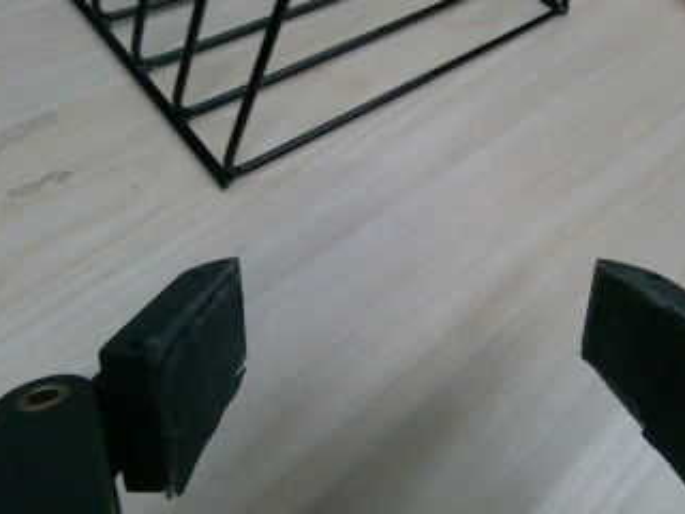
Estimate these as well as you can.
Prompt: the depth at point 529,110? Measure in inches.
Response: 7.5 in

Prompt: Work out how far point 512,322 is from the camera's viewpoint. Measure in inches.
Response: 5.7 in

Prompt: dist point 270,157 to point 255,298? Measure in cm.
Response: 5.4 cm

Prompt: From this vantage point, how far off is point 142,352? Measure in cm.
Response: 6.6 cm

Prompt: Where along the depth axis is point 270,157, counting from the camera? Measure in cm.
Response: 16.8 cm

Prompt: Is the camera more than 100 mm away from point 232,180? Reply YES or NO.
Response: YES

